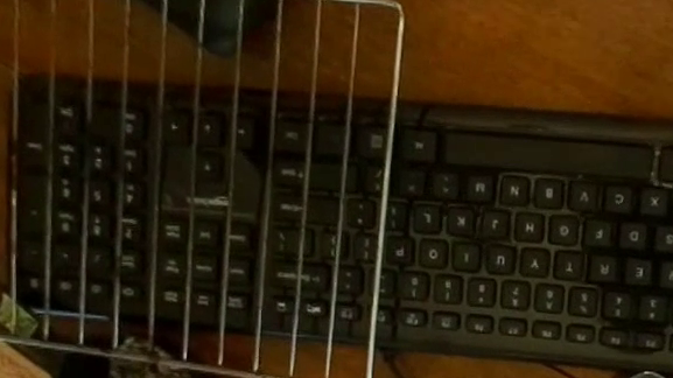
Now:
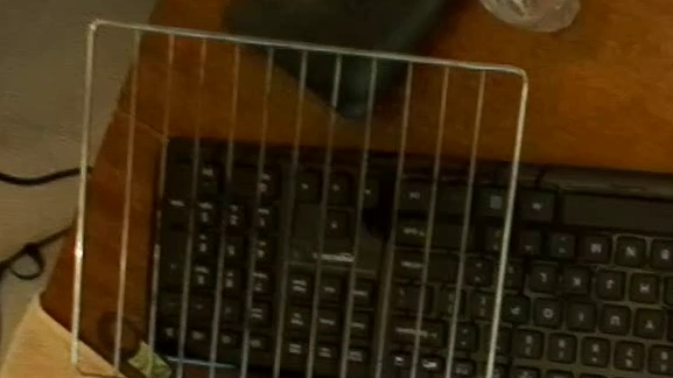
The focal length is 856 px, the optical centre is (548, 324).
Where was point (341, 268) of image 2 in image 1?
[216, 213]
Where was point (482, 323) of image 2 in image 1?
[366, 266]
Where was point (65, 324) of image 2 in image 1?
out of view
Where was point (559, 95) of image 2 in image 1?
[438, 29]
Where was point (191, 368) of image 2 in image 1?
[59, 320]
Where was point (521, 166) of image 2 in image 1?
[401, 103]
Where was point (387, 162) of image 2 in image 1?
[261, 101]
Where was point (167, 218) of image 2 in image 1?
[23, 162]
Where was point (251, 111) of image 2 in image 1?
[110, 46]
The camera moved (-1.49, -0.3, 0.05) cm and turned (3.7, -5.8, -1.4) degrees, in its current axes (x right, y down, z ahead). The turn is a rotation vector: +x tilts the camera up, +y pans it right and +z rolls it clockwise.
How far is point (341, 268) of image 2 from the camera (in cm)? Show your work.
Same point in image 1: (216, 213)
Lens distortion: small
Corrected for the turn = (216, 213) rotated by (-3.7, 5.8, 1.4) degrees = (316, 265)
Disparity in x = 316 - 341 = -25 px
Pixels from centre = 316 - 548 = -232 px
Depth = (focal length * move right - pixels from centre * move ahead) / disparity = (856 * (-1.49) - (-232) * 0.05) / (-25) = (-1275.44 - (-11.6)) / (-25) = -1263.84 / (-25) = 50.6 cm
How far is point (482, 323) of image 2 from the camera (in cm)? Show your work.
Same point in image 1: (366, 266)
Lens distortion: small
Corrected for the turn = (366, 266) rotated by (-3.7, 5.8, 1.4) degrees = (456, 319)
Disparity in x = 456 - 482 = -26 px
Pixels from centre = 456 - 548 = -92 px
Depth = (focal length * move right - pixels from centre * move ahead) / disparity = (856 * (-1.49) - (-92) * 0.05) / (-26) = (-1275.44 - (-4.6)) / (-26) = -1270.84 / (-26) = 48.9 cm
